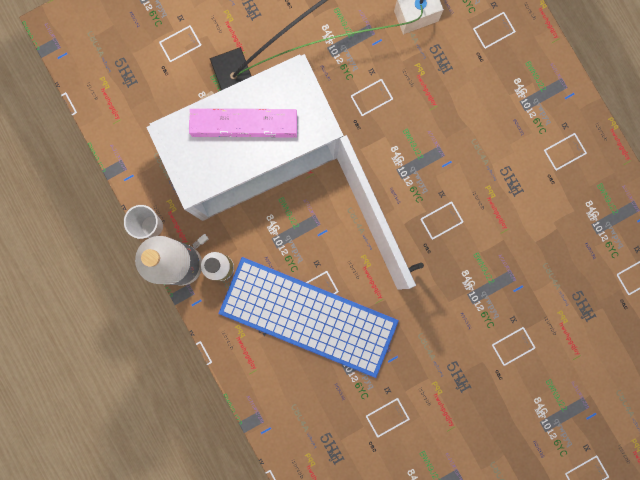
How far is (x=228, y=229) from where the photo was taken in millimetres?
1650

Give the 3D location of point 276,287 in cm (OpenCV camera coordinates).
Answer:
(-9.2, 10.0, 162.5)

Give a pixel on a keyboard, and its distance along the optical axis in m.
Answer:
[308, 317], 1.623 m

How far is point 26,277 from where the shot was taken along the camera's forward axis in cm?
226.4

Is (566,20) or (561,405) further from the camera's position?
(566,20)

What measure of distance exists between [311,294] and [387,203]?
0.834 feet

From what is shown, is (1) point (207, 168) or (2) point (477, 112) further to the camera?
(2) point (477, 112)

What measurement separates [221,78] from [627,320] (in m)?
1.001

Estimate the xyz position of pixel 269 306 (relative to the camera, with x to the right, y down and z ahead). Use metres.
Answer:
(-0.106, 0.140, 1.622)

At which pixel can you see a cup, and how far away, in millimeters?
(142, 222), 1645 millimeters

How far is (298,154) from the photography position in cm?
143.7

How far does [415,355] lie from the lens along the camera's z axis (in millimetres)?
1631

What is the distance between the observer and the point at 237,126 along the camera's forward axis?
140.5 centimetres

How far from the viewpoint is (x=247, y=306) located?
1622mm

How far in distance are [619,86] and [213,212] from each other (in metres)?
1.364

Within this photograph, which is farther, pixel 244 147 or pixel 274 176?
pixel 274 176

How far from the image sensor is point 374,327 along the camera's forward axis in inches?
63.73

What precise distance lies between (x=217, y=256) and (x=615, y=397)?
88.3 cm

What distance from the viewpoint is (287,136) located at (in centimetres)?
143.1
